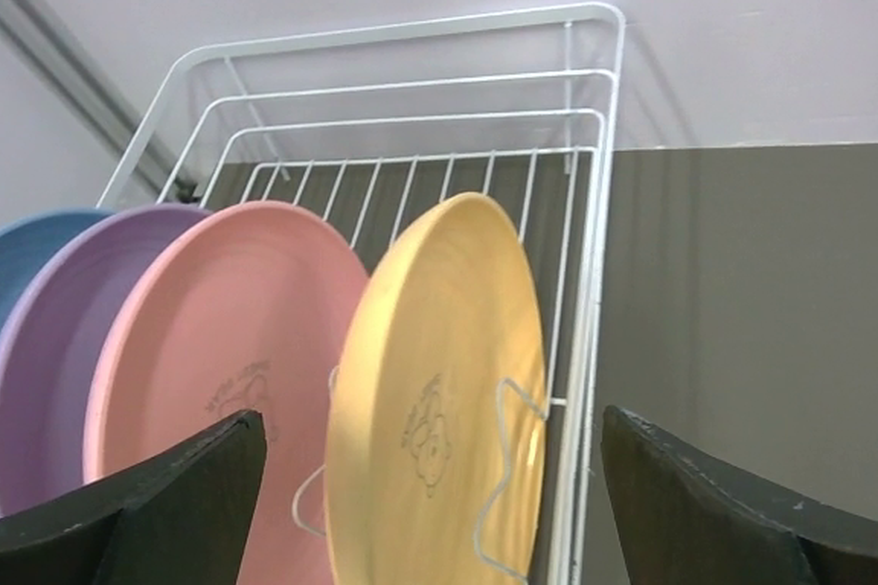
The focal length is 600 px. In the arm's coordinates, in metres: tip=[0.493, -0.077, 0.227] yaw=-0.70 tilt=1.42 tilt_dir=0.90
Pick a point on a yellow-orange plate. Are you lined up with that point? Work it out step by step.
Yellow-orange plate: at (447, 322)
Where the gripper would land if lowered vertically: (501, 546)
Error right in the picture ≈ -0.006 m
Error up in the picture ≈ 0.065 m
Picture right, in the arm's axes = (cos(yaw), sin(yaw)) = (cos(-0.70), sin(-0.70)) = (0.765, -0.644)
Picture up, in the arm's axes = (-sin(yaw), cos(yaw)) = (0.644, 0.765)
Move = error right × picture right + error up × picture up = -0.006 × (0.765, -0.644) + 0.065 × (0.644, 0.765) = (0.037, 0.054) m
New position = tip + move = (0.493, -0.077) + (0.037, 0.054) = (0.530, -0.023) m
Length of the move = √(0.037² + 0.054²) = 0.065 m
Lined up (within 0.02 m)? 0.065 ≥ 0.02, so no
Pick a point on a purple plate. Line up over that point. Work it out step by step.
Purple plate: at (48, 348)
Where the gripper would land if lowered vertically: (501, 546)
Error right in the picture ≈ -0.153 m
Error up in the picture ≈ 0.053 m
Picture right, in the arm's axes = (cos(yaw), sin(yaw)) = (cos(-0.70), sin(-0.70)) = (0.765, -0.644)
Picture up, in the arm's axes = (-sin(yaw), cos(yaw)) = (0.644, 0.765)
Move = error right × picture right + error up × picture up = -0.153 × (0.765, -0.644) + 0.053 × (0.644, 0.765) = (-0.083, 0.139) m
New position = tip + move = (0.493, -0.077) + (-0.083, 0.139) = (0.410, 0.062) m
Length of the move = √((-0.083)² + 0.139²) = 0.162 m
Already lined up (within 0.02 m)? 0.162 ≥ 0.02, so no
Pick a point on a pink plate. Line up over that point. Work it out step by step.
Pink plate: at (233, 322)
Where the gripper would land if lowered vertically: (501, 546)
Error right in the picture ≈ -0.100 m
Error up in the picture ≈ 0.079 m
Picture right, in the arm's axes = (cos(yaw), sin(yaw)) = (cos(-0.70), sin(-0.70)) = (0.765, -0.644)
Picture up, in the arm's axes = (-sin(yaw), cos(yaw)) = (0.644, 0.765)
Move = error right × picture right + error up × picture up = -0.100 × (0.765, -0.644) + 0.079 × (0.644, 0.765) = (-0.026, 0.125) m
New position = tip + move = (0.493, -0.077) + (-0.026, 0.125) = (0.467, 0.048) m
Length of the move = √((-0.026)² + 0.125²) = 0.128 m
Already lined up (within 0.02 m)? 0.128 ≥ 0.02, so no
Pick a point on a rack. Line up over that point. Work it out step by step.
Rack: at (369, 124)
Where the gripper would land if lowered vertically: (501, 546)
Error right in the picture ≈ -0.085 m
Error up in the picture ≈ 0.322 m
Picture right, in the arm's axes = (cos(yaw), sin(yaw)) = (cos(-0.70), sin(-0.70)) = (0.765, -0.644)
Picture up, in the arm's axes = (-sin(yaw), cos(yaw)) = (0.644, 0.765)
Move = error right × picture right + error up × picture up = -0.085 × (0.765, -0.644) + 0.322 × (0.644, 0.765) = (0.142, 0.301) m
New position = tip + move = (0.493, -0.077) + (0.142, 0.301) = (0.635, 0.224) m
Length of the move = √(0.142² + 0.301²) = 0.333 m
Already lined up (within 0.02 m)? 0.333 ≥ 0.02, so no
